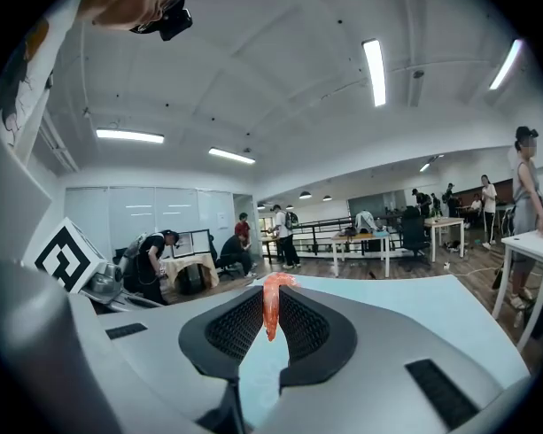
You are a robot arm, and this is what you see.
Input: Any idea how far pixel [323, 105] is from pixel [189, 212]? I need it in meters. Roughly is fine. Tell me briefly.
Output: Pixel [189, 212] lies at a distance from pixel [323, 105] of about 3.8 metres.
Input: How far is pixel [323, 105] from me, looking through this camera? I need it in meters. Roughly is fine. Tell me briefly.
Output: From the viewpoint of this photo, pixel [323, 105] is 2.3 metres away.
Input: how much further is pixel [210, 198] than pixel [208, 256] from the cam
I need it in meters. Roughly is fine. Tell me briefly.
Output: From the viewpoint, pixel [210, 198] is farther than pixel [208, 256] by approximately 0.9 metres.
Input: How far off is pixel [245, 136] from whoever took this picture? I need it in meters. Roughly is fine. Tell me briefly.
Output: From where the picture was taken, pixel [245, 136] is about 3.1 metres away.
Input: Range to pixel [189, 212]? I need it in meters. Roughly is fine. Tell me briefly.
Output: The camera sees pixel [189, 212] at a depth of 2.9 metres.
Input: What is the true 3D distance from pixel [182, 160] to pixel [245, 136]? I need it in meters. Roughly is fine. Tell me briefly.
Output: The real-world distance between pixel [182, 160] and pixel [245, 136] is approximately 1.7 metres.
